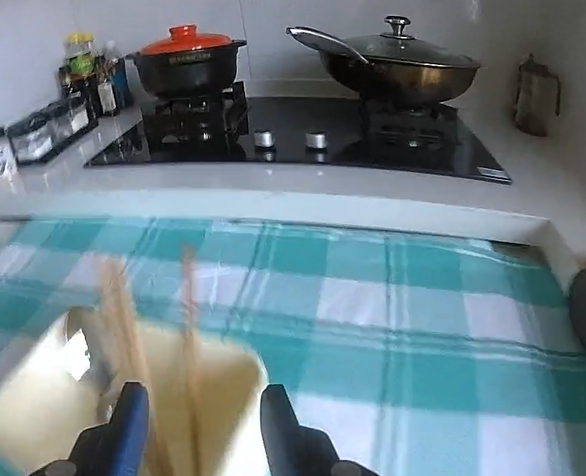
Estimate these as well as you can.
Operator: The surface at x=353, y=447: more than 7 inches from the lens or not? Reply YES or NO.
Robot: YES
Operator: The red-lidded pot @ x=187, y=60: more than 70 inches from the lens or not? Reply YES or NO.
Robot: NO
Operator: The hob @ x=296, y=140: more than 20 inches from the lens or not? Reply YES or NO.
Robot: YES
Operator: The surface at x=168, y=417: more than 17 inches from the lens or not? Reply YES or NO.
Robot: NO
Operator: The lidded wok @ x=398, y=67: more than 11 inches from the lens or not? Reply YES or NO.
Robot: YES
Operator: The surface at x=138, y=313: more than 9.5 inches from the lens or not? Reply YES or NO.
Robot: YES
